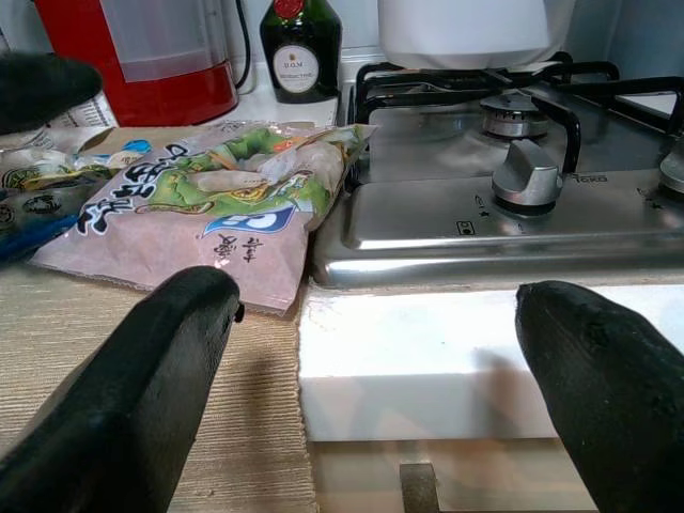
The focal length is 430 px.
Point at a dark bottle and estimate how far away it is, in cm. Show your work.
Location: (300, 29)
Endpoints: (265, 51), (339, 51)
Size in the image = 339 - 265 = 74 px
Actual size ≈ 8.9 cm
Distance from the camera = focal length · actual size / size in the image = 430 · 8.9 / 74 = 51.7 cm
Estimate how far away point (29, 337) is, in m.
0.168
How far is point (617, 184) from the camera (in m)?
0.215
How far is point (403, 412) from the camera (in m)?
0.151
